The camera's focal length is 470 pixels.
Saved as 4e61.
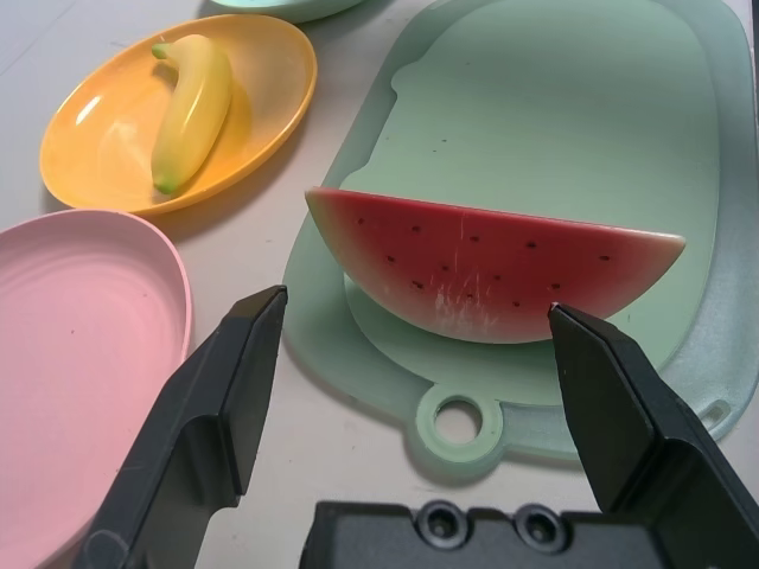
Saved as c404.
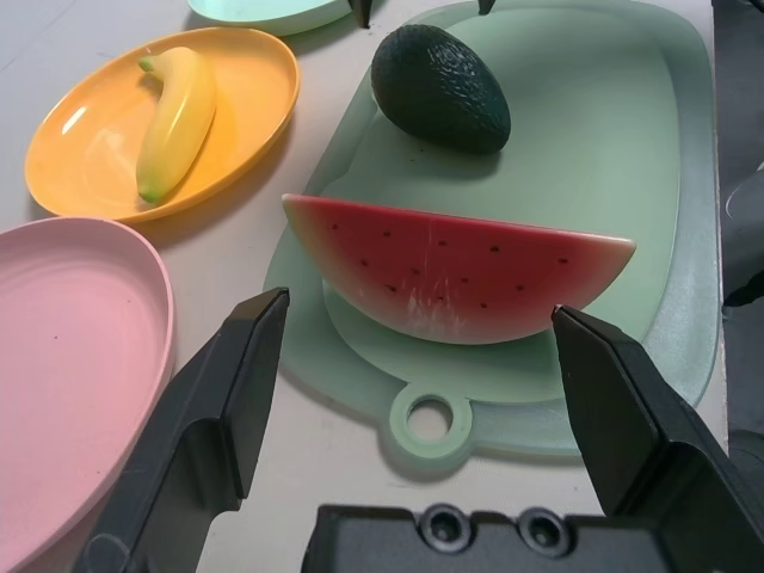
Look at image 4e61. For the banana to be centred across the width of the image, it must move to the right.
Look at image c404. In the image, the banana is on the left.
